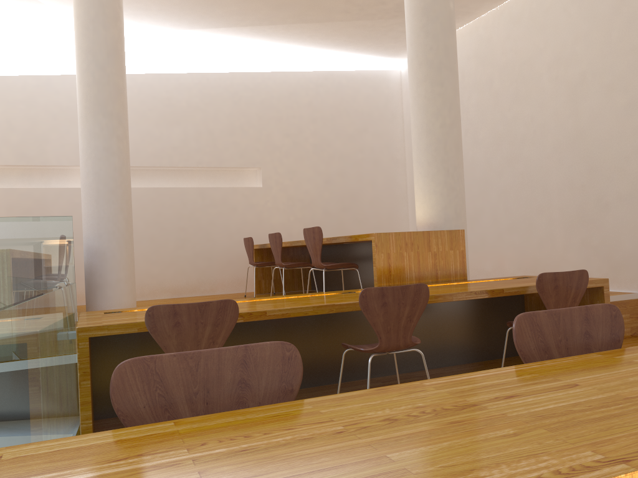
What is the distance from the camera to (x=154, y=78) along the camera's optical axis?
22.6ft

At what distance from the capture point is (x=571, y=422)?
85 centimetres

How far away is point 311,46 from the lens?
7389 mm

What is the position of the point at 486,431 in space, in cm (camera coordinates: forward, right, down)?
(83, 25, 29)

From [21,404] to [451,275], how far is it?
3.07 meters

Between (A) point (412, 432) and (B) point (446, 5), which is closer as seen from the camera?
(A) point (412, 432)

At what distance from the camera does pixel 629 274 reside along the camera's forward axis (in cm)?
485

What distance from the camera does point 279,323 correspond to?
350cm

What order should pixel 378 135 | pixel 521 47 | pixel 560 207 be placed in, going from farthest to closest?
pixel 378 135
pixel 521 47
pixel 560 207

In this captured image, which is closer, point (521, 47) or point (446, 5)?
point (446, 5)

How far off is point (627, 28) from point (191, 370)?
5.12 metres

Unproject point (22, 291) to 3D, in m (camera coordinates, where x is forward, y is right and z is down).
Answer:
(2.98, -1.60, 0.28)

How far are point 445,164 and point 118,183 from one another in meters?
2.85

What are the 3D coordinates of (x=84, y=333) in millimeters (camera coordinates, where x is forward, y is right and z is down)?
(2406, -1021, 414)

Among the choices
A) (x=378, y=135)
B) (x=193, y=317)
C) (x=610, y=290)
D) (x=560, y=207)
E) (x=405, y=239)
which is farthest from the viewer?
(x=378, y=135)

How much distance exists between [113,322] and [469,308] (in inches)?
101

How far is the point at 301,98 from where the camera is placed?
7609 millimetres

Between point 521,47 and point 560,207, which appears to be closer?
point 560,207

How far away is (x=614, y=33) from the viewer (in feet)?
16.1

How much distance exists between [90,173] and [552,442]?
4.76 metres

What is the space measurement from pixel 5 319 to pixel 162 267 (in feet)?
17.9

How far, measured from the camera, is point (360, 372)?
3.70 metres

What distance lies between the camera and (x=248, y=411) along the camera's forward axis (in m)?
0.99
